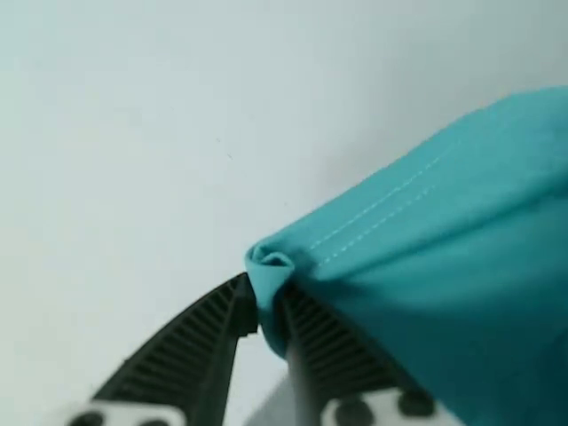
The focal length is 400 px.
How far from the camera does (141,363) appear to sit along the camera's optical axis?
89 mm

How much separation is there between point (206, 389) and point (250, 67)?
0.182 m

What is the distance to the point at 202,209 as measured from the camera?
0.242 meters

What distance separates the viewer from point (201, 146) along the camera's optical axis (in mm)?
233

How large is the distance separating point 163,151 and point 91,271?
89mm

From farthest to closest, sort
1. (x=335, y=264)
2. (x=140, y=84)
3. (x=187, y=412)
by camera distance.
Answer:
(x=140, y=84) → (x=335, y=264) → (x=187, y=412)

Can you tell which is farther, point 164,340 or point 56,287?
point 56,287

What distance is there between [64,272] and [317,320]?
20.3 cm

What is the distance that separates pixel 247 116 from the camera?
230 mm

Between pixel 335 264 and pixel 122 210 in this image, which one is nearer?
pixel 335 264

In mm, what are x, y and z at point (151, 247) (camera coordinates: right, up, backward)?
(-76, -23, -247)

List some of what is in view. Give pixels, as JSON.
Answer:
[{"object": "teal shirt", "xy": [445, 240]}]

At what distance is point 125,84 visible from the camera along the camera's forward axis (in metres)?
0.225

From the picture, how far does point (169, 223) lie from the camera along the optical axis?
0.243 metres

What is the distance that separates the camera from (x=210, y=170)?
0.776 feet

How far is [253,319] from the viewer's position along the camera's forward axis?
124 mm

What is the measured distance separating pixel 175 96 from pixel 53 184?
0.292 ft

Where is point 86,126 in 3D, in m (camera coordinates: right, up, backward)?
(-0.108, 0.047, -0.230)
